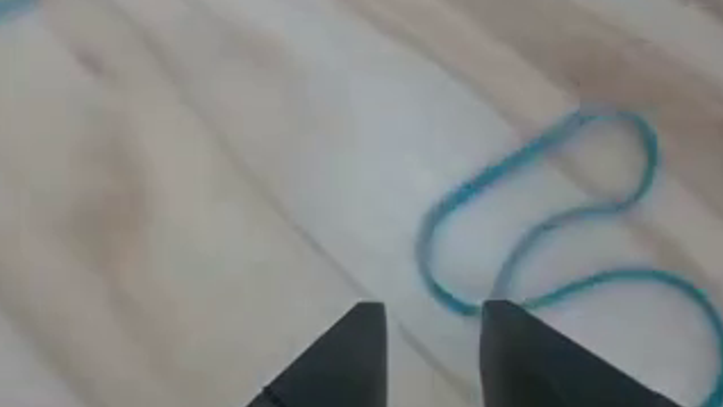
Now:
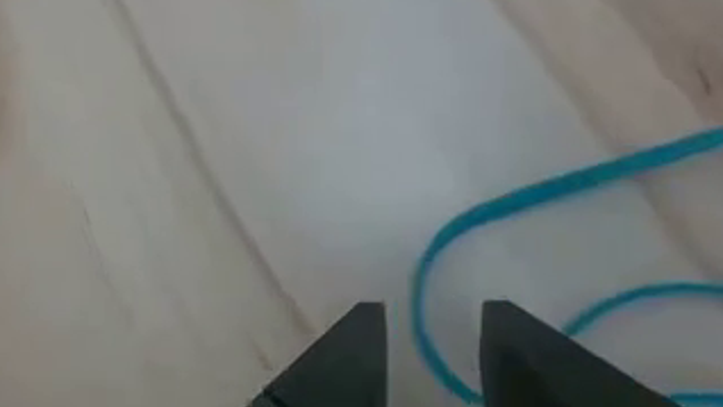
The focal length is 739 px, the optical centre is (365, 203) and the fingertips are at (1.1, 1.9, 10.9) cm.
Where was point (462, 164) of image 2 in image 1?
[436, 166]
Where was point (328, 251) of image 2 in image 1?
[368, 243]
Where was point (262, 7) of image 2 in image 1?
[290, 97]
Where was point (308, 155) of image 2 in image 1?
[341, 185]
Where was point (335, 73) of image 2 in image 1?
[345, 128]
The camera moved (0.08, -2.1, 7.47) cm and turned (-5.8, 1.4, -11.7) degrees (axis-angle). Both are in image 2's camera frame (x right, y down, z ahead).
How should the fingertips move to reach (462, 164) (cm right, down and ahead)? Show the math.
Same point in image 1: (436, 166)
Lens distortion: small
With the camera's turn undone = (436, 166) rotated by (5.8, -1.4, 11.7) degrees = (432, 105)
Disparity in y = 105 - 164 = -59 px
Pixels from centre = 105 - 203 = -98 px
Depth = (focal length · move down - pixels from centre · move ahead) / disparity = (739 · (-2.1) - (-98) · 7.47) / (-59) = (-1551.9 - (-732.06)) / (-59) = -819.84 / (-59) = 13.9 cm
Right of the camera = (x - centre x) · depth / focal length = (462 - 365) · 13.9 / 739 = 1.8 cm
Down from the camera = (y - centre y) · depth / focal length = (164 - 203) · 13.9 / 739 = -0.7 cm
Offset = (right, down, depth) - fingertips = (1.8, -0.7, 13.9) - (1.1, 1.9, 10.9) = (0.7, -2.6, 3.0) cm
Between the fingers? no
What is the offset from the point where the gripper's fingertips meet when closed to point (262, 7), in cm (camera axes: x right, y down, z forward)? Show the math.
Same point in image 1: (290, 97)
Lens distortion: small
With the camera's turn undone = (290, 97) rotated by (5.8, -1.4, 11.7) degrees = (301, 4)
Disparity in x = 301 - 262 = 39 px
Pixels from centre = 301 - 365 = -64 px
Depth = (focal length · move right - pixels from centre · move ahead) / disparity = (739 · 0.08 - (-64) · 7.47) / 39 = (59.12 - (-478.08)) / 39 = 537.2 / 39 = 13.8 cm
Right of the camera = (x - centre x) · depth / focal length = (262 - 365) · 13.8 / 739 = -1.9 cm
Down from the camera = (y - centre y) · depth / focal length = (7 - 203) · 13.8 / 739 = -3.7 cm
Offset = (right, down, depth) - fingertips = (-1.9, -3.7, 13.8) - (1.1, 1.9, 10.9) = (-3.0, -5.6, 2.9) cm
Between the fingers? no
